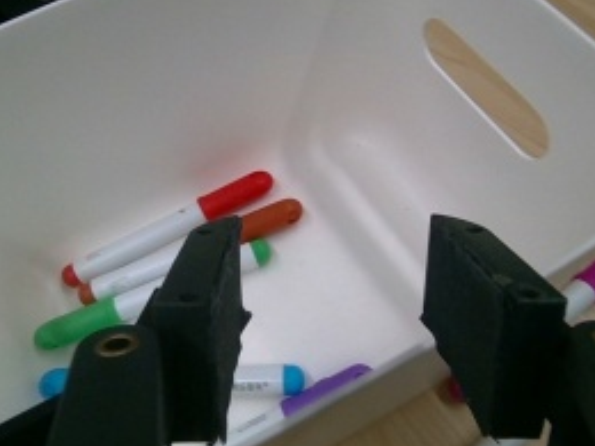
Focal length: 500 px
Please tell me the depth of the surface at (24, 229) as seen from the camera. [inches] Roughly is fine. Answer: 10 inches
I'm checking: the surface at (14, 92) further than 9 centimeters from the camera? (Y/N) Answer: Y
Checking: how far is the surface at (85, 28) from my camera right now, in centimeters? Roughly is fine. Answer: 21 centimeters
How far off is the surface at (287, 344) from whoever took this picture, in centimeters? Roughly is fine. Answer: 26 centimeters
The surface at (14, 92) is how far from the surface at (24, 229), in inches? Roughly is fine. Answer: 3 inches
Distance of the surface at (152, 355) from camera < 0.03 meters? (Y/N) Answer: N
